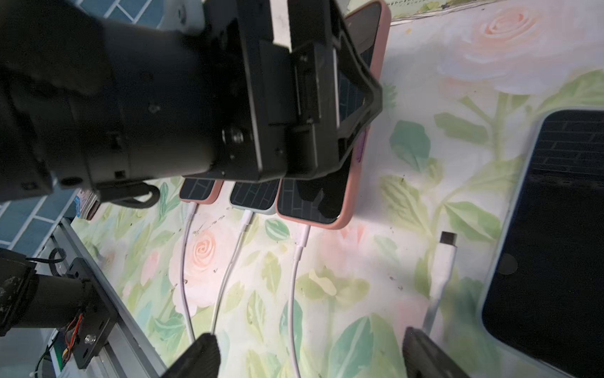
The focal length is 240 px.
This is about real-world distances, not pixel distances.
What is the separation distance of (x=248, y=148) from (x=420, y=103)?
0.197 metres

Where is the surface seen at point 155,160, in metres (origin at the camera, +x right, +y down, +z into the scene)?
(-0.050, -0.009, 0.082)

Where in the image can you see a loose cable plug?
[447, 241]

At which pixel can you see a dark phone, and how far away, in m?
(568, 241), 0.132 m

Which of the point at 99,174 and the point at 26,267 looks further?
the point at 26,267

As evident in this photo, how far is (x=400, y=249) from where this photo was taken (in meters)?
0.179

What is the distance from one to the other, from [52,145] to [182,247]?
0.259 metres

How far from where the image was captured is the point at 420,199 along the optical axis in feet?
0.613

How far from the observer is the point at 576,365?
11.2 centimetres

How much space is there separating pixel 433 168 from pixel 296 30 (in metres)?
0.153

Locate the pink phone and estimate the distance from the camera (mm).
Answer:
(329,197), 159 mm

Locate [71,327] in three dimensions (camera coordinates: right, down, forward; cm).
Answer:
(-31.7, 17.8, 32.0)

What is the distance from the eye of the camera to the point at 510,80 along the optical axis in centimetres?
19.3

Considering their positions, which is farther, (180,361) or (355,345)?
(355,345)

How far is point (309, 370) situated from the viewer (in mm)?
173

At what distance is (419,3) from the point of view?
0.886 feet

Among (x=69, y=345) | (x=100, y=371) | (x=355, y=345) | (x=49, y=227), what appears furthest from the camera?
(x=49, y=227)

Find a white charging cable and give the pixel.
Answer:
(303, 237)

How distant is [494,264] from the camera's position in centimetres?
14.3

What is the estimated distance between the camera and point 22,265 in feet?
0.967

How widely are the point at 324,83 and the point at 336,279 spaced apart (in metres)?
0.149
